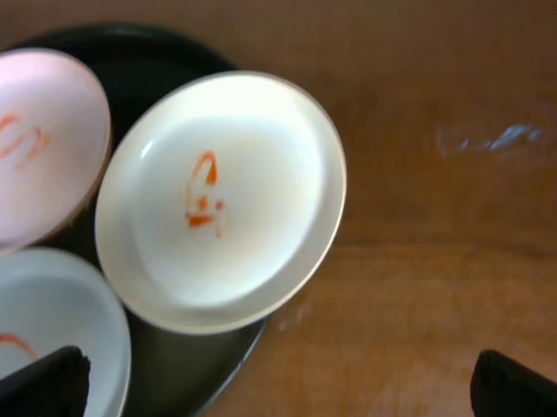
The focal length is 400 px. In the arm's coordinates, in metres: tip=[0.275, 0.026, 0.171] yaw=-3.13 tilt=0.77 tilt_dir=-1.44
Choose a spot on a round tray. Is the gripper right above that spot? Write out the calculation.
Round tray: pixel (145, 61)
Spot straight below the gripper: (311, 363)
Gap right in the image ~ -0.146 m
Gap up in the image ~ 0.261 m
Image right, in the arm's axes = (cos(yaw), sin(yaw)) = (cos(-3.13), sin(-3.13)) = (-1.000, -0.012)
Image up, in the arm's axes = (-sin(yaw), cos(yaw)) = (0.012, -1.000)
Move = gap right * image right + gap up * image up = -0.146 * (-1.000, -0.012) + 0.261 * (0.012, -1.000) = (0.149, -0.259) m
Target = tip + move = (0.275, 0.026) + (0.149, -0.259) = (0.424, -0.233) m
Distance to move = sqrt(0.149**2 + (-0.259)**2) = 0.299 m
Lined up (within 0.02 m)? 0.299 >= 0.02, so no
